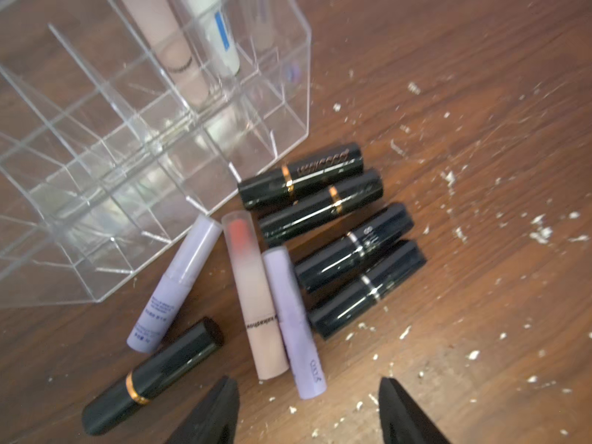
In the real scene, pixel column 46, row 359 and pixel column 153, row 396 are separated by eight centimetres, point to point.
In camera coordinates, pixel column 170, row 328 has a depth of sixteen centimetres.
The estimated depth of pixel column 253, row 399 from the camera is fifteen centimetres.
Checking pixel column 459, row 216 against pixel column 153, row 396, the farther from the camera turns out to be pixel column 459, row 216.
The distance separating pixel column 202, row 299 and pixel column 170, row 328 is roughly three centimetres.
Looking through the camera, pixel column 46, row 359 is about sixteen centimetres away.
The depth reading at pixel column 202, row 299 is sixteen centimetres.
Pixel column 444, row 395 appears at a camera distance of fourteen centimetres.
